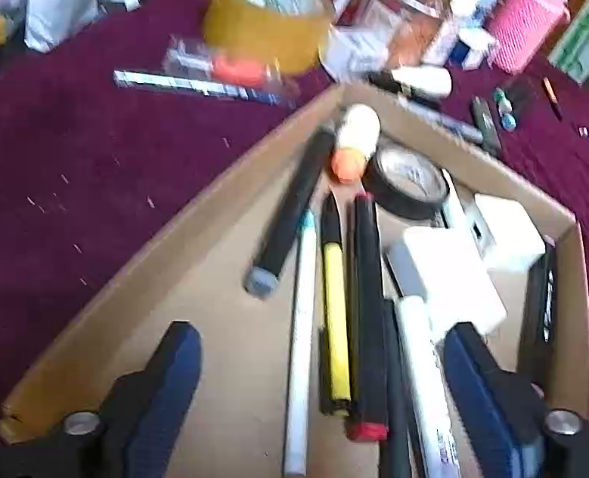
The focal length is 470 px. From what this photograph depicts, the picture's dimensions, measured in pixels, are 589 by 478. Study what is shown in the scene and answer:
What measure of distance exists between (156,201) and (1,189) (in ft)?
0.28

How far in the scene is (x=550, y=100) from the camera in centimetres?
57.8

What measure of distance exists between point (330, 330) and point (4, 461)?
15.7 centimetres

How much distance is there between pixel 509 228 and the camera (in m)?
0.28

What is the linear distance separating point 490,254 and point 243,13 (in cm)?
24.9

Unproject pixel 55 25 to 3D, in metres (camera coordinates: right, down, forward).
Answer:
(-0.460, -0.393, 0.729)

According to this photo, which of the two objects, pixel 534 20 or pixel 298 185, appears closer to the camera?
pixel 298 185

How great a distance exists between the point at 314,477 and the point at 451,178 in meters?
0.23

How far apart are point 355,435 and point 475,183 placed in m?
0.21

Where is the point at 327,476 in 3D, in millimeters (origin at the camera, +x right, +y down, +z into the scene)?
(12, 95, 168)

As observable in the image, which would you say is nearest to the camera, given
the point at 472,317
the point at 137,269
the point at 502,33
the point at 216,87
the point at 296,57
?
the point at 137,269

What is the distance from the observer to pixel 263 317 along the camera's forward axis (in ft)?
0.69

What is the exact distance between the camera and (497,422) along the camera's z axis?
7.9 cm

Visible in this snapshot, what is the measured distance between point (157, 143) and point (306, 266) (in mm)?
119

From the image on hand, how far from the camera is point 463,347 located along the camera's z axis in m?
0.10

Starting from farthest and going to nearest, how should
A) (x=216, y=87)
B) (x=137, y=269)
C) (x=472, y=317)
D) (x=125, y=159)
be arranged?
(x=216, y=87), (x=125, y=159), (x=472, y=317), (x=137, y=269)

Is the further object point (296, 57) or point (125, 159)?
point (296, 57)

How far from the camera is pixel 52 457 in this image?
0.07 m

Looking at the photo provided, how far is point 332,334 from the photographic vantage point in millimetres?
205

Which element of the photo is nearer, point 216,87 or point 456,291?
point 456,291

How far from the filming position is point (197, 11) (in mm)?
382

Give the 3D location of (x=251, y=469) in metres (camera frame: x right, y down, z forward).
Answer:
(-0.017, 0.088, 0.162)

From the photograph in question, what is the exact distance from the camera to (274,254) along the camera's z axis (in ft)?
0.72
